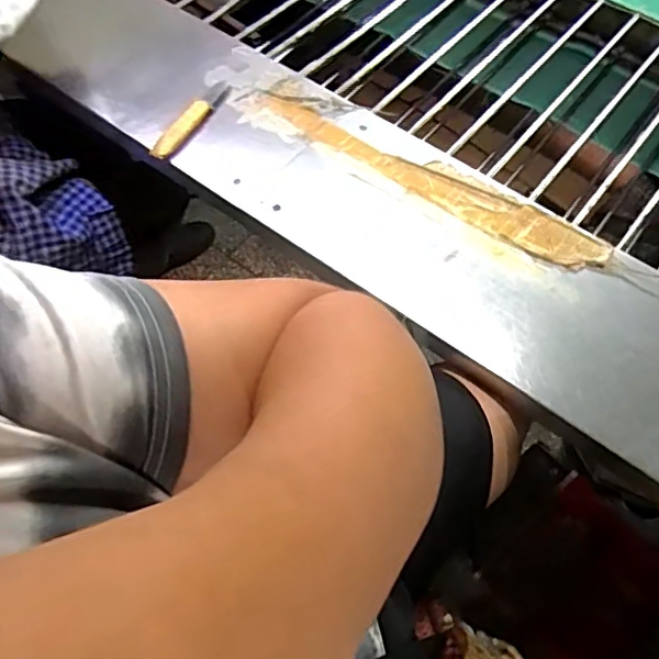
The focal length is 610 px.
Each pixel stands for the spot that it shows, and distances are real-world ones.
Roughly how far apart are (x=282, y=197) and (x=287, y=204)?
0.047ft

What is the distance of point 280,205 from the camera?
2.712ft

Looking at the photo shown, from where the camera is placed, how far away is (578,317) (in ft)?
2.308

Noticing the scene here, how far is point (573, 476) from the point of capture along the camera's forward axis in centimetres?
109.8

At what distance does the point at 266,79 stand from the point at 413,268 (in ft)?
1.346

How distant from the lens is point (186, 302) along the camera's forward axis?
0.304 m

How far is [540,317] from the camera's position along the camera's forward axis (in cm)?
70.6

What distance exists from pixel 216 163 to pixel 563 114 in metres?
0.908

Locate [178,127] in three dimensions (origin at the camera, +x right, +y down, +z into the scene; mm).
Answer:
(-207, -291, 914)

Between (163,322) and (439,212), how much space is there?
1.909ft

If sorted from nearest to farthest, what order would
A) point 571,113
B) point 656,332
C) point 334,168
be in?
1. point 656,332
2. point 334,168
3. point 571,113

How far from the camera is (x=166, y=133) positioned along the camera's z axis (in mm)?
913

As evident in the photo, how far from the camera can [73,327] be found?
253mm

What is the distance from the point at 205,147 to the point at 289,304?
67.2cm

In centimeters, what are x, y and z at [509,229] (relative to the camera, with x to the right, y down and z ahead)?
(23.5, -13.2, 76.3)

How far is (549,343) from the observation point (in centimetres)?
68.9

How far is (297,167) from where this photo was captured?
86.1cm

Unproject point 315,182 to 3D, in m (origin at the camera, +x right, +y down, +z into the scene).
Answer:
(-0.013, -0.203, 0.845)

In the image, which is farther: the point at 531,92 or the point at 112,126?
the point at 531,92

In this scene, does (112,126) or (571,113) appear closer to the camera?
(112,126)

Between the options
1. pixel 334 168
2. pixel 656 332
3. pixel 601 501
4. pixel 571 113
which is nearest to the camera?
pixel 656 332

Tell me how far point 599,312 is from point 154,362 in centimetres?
59.5

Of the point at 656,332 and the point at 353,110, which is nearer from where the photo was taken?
the point at 656,332
